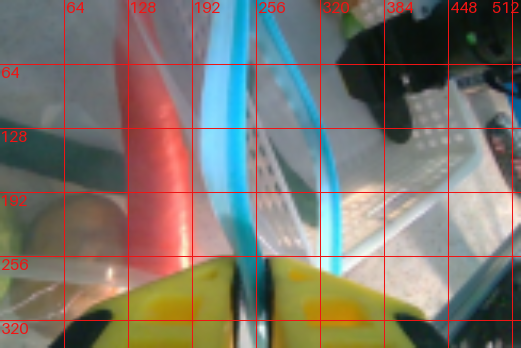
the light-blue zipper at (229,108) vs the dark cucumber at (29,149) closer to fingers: light-blue zipper
